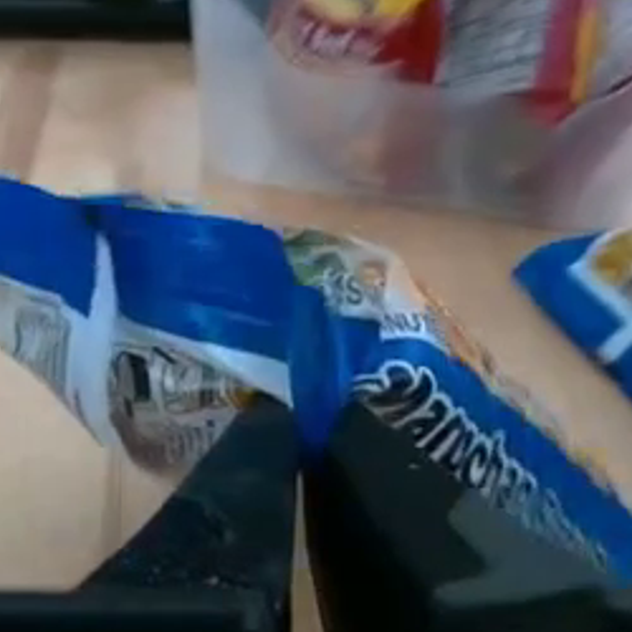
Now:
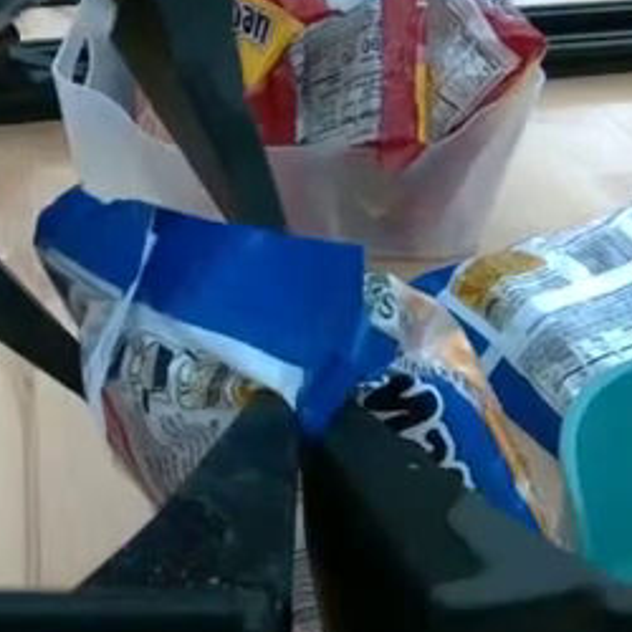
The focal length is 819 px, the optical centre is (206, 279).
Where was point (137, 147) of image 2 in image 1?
[263, 74]
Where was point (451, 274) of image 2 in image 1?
[589, 244]
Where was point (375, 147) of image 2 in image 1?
[523, 99]
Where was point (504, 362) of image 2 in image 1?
out of view
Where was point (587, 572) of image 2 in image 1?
on the gripper
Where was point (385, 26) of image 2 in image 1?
out of view
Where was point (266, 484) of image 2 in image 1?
on the gripper
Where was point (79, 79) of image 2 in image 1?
out of view
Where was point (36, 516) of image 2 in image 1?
hidden
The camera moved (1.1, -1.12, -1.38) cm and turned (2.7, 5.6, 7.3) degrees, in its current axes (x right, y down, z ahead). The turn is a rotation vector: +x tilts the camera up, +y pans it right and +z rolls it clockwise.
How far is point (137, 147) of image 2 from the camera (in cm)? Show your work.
Same point in image 1: (263, 74)
Lens distortion: small
With the camera's turn undone = (263, 74) rotated by (-2.7, -5.6, -7.3) degrees = (159, 114)
Shift in y = 114 - 147 = -33 px
Pixels from centre = 114 - 279 = -165 px
Depth = (focal length · move down - pixels from centre · move ahead) / shift = (819 · (-1.12) - (-165) · (-1.38)) / (-33) = (-917.28 - 227.7) / (-33) = -1144.98 / (-33) = 34.7 cm
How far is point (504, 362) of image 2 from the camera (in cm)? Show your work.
Same point in image 1: out of view, so can't triangulate
Depth ≈ 28.7 cm
